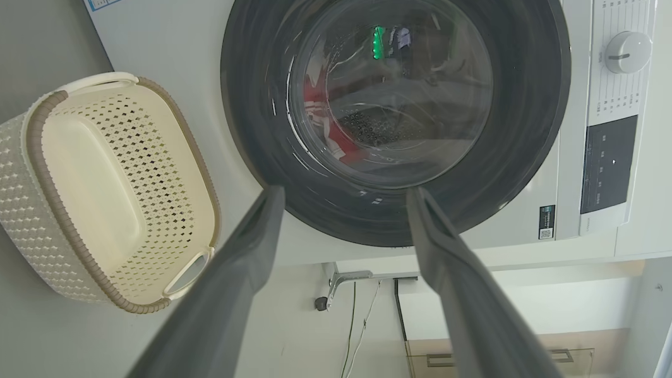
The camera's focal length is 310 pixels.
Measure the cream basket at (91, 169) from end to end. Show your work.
Physical size ~ 28.6 cm
Edge pixels: (51, 93), (164, 306)
Size in the image = sqrt((164 - 51)**2 + (306 - 93)**2) = 241 px
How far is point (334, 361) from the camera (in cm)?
144.1
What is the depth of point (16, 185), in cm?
27.4
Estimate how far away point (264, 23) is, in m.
0.410
